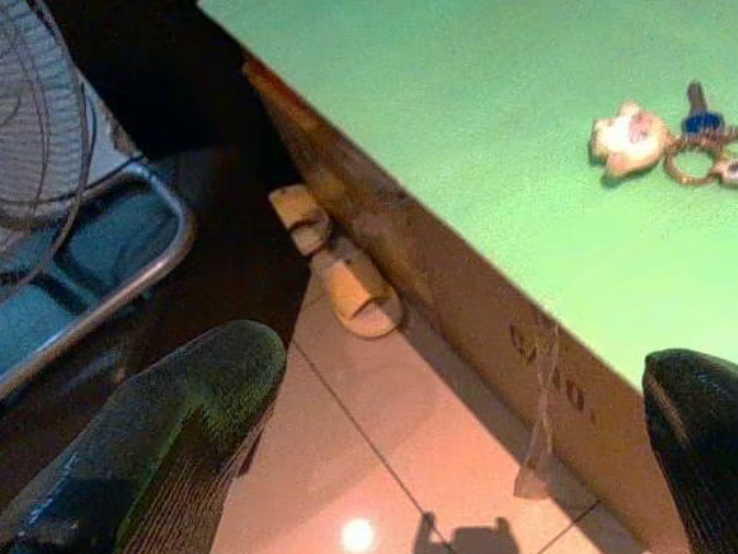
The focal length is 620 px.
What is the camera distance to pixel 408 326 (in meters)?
0.95

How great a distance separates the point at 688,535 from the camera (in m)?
0.08

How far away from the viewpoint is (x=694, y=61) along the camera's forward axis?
0.35m

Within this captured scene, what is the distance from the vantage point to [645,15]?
38.9 cm

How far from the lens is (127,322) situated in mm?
689

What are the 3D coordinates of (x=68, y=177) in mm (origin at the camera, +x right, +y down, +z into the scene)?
(-328, -108, 700)

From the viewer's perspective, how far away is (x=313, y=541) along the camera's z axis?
798 mm

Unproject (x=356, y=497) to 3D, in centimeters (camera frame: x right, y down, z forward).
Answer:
(-1.5, 29.7, 81.6)

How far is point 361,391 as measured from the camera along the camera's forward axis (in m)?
0.90

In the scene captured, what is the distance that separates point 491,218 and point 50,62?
49.4 cm

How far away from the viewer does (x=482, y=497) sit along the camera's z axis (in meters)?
0.77

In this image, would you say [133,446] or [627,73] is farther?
[627,73]

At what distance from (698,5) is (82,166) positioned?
0.56 metres

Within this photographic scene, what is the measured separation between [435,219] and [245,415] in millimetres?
258

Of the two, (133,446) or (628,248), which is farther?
(628,248)

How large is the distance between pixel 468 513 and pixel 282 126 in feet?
2.02

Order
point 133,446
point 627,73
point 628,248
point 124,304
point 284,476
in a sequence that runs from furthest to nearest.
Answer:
point 284,476
point 124,304
point 627,73
point 628,248
point 133,446

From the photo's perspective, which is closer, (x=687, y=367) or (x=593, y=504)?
(x=687, y=367)

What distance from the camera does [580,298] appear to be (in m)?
0.28

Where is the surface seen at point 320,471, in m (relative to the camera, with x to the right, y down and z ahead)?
(-0.066, 0.272, 0.850)

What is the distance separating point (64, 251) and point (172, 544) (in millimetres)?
793

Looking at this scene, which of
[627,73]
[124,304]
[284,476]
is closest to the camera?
[627,73]

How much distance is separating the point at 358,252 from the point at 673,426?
35.32 inches
